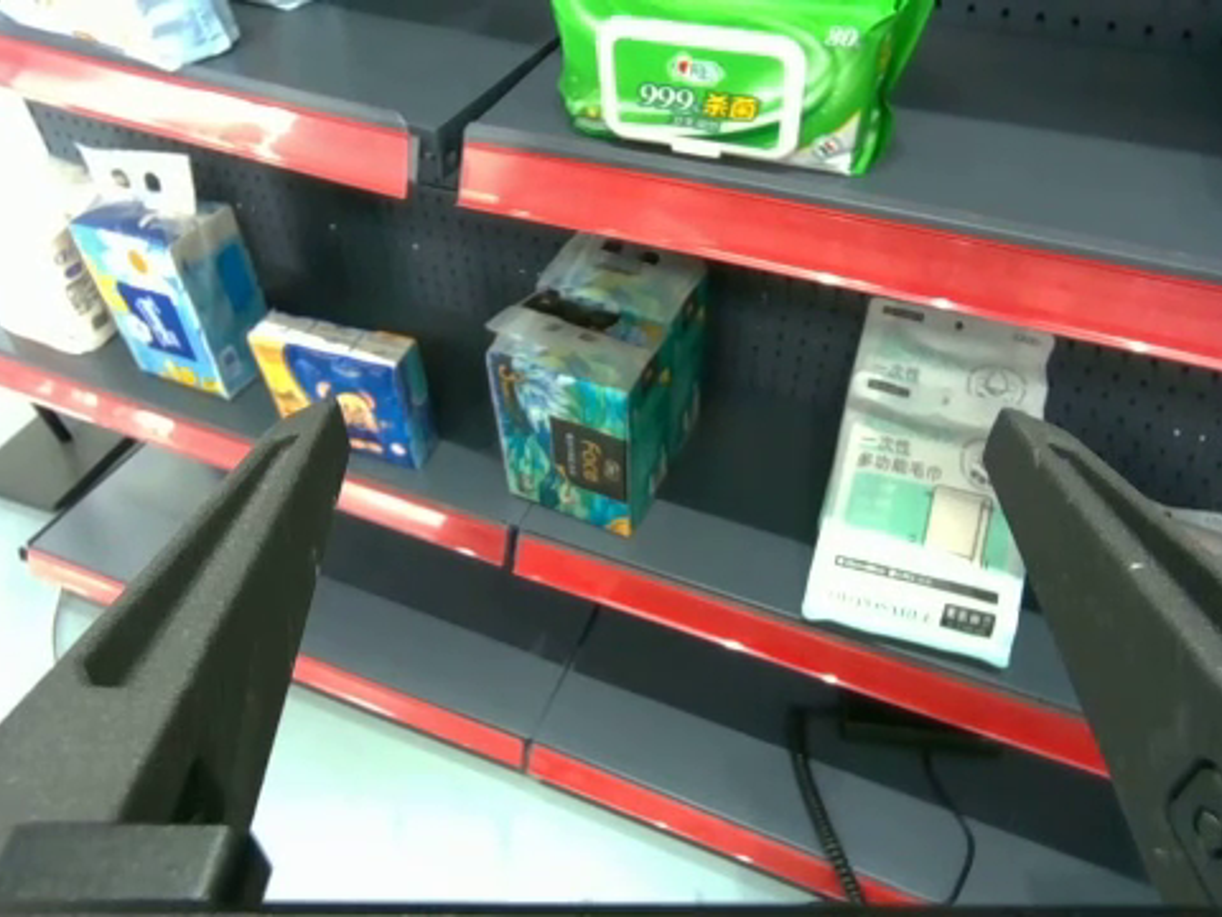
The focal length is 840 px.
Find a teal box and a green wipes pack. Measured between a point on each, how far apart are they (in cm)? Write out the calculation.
Teal box: pixel (166, 263), depth ≈ 76.0 cm
Green wipes pack: pixel (716, 77), depth ≈ 43.8 cm
Offset across the image ≈ 46.1 cm
Depth offset = 76.0 - 43.8 = 32.2 cm
Distance = sqrt(offset across the image^2 + depth offset^2) = sqrt(46.1^2 + 32.2^2) = 56.2 cm
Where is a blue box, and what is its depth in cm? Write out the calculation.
Position in the image: (324, 360)
Edges: (260, 369), (429, 407)
Span in pixels = sqrt((429 - 260)^2 + (407 - 369)^2) = 173 px
True span ≈ 15.6 cm
Distance from the camera = focal length * true span / span in pixels = 840 * 15.6 / 173 = 75.7 cm
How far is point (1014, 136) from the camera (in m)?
0.501
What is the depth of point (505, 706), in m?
0.995
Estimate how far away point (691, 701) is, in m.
1.018
